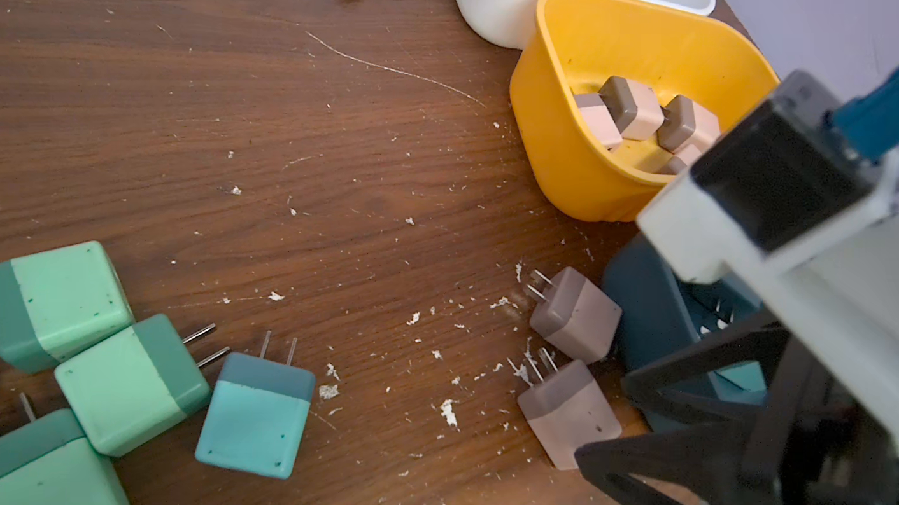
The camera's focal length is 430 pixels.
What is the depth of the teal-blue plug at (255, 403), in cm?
18.2
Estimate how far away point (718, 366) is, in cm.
18.4
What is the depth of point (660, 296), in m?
0.248
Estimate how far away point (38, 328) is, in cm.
17.4
